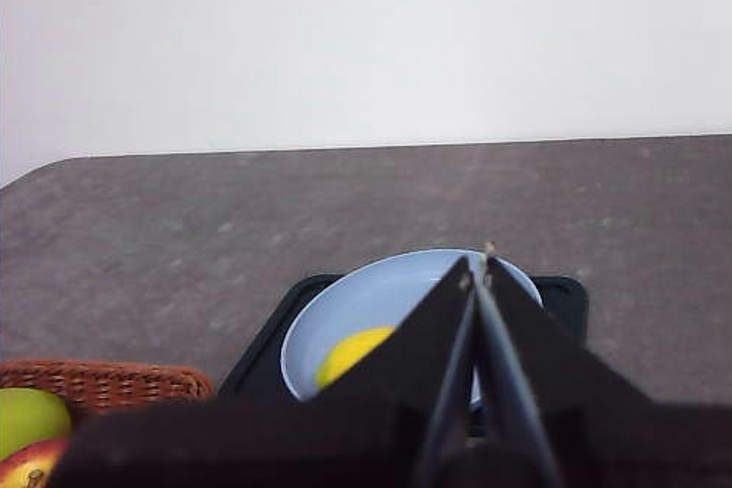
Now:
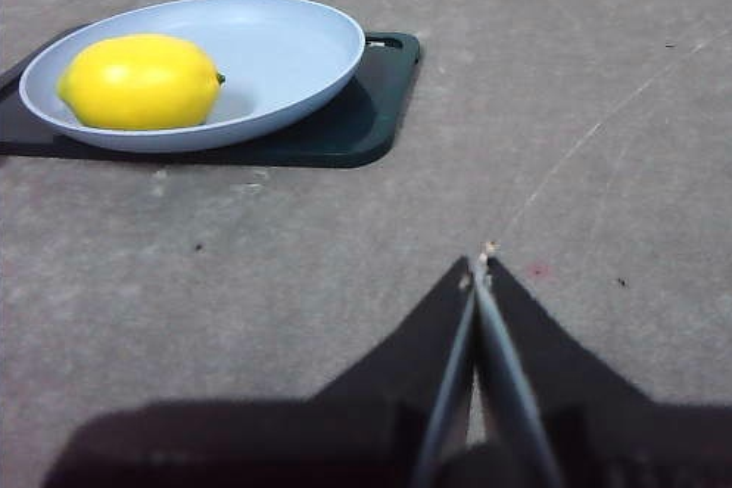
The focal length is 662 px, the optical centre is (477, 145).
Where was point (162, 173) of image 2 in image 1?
hidden
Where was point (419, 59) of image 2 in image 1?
[585, 306]
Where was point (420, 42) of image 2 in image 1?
[583, 286]
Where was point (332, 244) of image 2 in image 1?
out of view
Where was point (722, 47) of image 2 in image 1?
out of view
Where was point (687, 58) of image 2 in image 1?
out of view
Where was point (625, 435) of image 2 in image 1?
on the gripper
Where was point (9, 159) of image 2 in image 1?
hidden
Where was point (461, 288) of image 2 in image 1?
on the gripper
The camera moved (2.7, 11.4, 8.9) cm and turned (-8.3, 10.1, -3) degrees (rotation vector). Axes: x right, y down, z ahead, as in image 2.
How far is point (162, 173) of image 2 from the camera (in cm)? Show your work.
Same point in image 1: hidden, so can't triangulate
Depth ~ 35.9 cm
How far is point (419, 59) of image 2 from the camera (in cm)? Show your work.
Same point in image 1: (585, 306)
Lens distortion: small
Corrected for the turn = (585, 306) rotated by (8.3, -10.1, 3) degrees = (460, 208)
Disparity in y = 208 - 59 = 149 px
Pixels from centre = 208 - 145 = 63 px
Depth = (focal length * move down - pixels from centre * move ahead) / disparity = (662 * 11.4 - 63 * 8.9) / 149 = (7546.8 - 560.7) / 149 = 6986.1 / 149 = 46.9 cm
